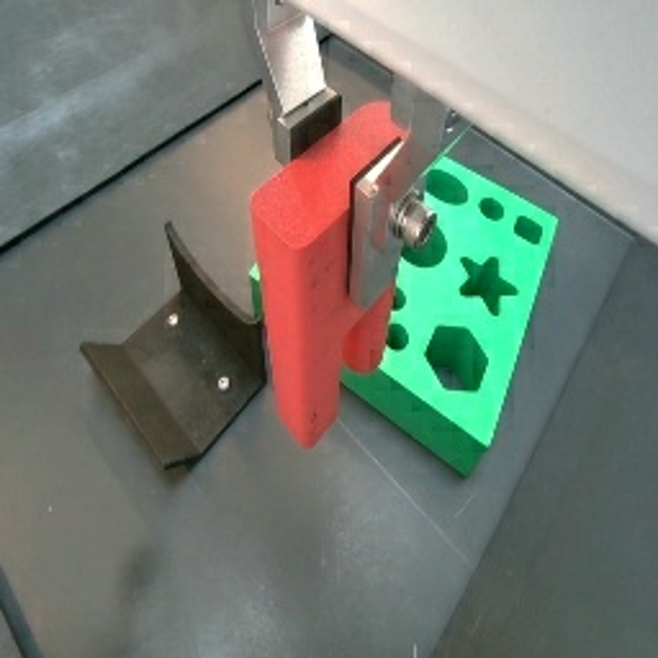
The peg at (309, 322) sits 13.5 cm from the camera.
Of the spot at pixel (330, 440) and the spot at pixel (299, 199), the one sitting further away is the spot at pixel (330, 440).
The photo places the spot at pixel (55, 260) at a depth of 42.6 cm.
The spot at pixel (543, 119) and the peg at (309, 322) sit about 8.5 cm from each other.
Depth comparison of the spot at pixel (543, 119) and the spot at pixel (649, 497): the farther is the spot at pixel (649, 497).
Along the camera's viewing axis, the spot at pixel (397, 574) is 30.7 cm out.
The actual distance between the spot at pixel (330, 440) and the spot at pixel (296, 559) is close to 7.8 cm.
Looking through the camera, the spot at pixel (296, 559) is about 30.8 cm away.
